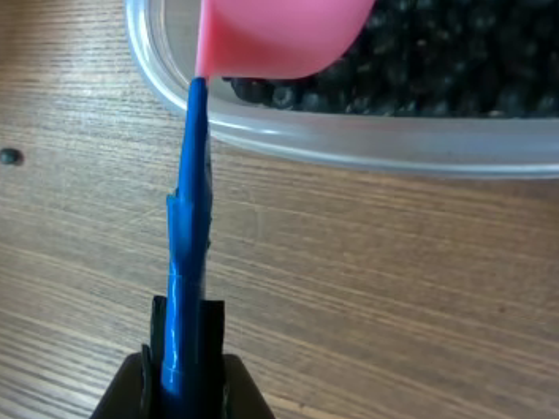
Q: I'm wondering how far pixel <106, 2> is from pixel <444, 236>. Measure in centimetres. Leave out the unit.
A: 17.9
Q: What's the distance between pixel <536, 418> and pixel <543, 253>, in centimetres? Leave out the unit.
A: 5.4
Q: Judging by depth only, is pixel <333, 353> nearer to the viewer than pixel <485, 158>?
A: no
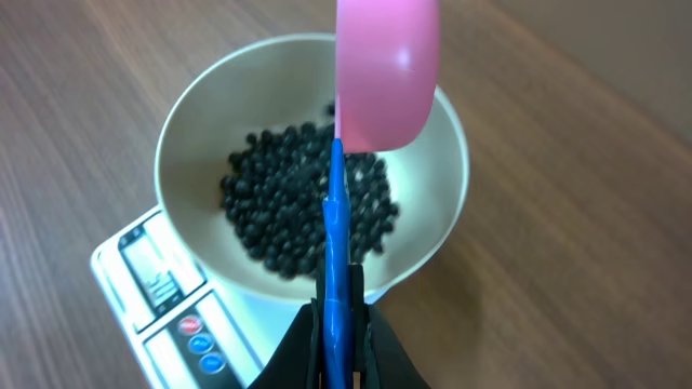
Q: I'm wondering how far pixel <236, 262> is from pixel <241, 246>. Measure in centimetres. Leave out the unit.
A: 1.7
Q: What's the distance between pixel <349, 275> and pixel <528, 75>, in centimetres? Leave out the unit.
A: 35.9
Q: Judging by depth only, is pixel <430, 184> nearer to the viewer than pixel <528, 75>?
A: yes
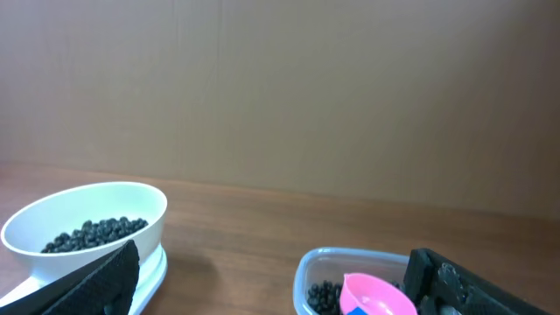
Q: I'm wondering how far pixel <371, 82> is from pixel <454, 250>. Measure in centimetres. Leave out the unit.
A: 33.4
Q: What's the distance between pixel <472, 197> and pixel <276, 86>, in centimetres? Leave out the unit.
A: 47.7
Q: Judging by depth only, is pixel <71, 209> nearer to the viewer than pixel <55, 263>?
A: no
